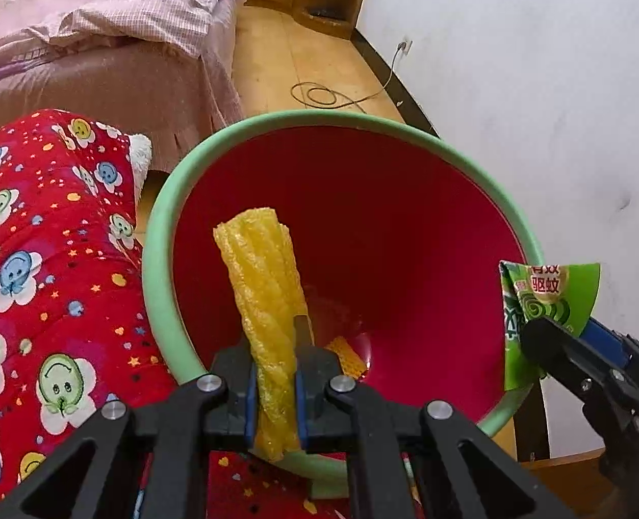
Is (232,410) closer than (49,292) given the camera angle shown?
Yes

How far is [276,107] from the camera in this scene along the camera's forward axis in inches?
47.33

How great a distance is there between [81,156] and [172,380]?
0.250 metres

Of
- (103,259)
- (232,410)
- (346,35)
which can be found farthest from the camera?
(346,35)

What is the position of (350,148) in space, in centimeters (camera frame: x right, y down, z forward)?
(2.6, -8.7, 23.7)

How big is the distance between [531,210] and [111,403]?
3.221 feet

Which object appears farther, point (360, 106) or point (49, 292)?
point (360, 106)

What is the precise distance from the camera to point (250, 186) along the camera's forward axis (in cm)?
20.8

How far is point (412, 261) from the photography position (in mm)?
281

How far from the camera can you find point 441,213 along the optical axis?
0.251 metres

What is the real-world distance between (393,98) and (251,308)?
5.442 feet

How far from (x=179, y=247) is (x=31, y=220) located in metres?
0.108

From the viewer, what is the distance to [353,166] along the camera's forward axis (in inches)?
9.75

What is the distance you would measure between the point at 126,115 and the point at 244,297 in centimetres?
70.4

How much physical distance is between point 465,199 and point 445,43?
1.211 m

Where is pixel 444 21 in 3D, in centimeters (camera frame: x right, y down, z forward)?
(57.1, -98.4, 96.6)

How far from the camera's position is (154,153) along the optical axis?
648 mm

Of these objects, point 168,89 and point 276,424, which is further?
point 168,89

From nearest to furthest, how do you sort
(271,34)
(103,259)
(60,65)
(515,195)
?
(103,259) → (60,65) → (515,195) → (271,34)

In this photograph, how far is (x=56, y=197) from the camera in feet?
0.474

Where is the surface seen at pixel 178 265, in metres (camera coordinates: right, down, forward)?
(-0.066, 0.003, 0.137)

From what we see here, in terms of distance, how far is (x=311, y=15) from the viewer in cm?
188.4

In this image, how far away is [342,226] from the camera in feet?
0.936
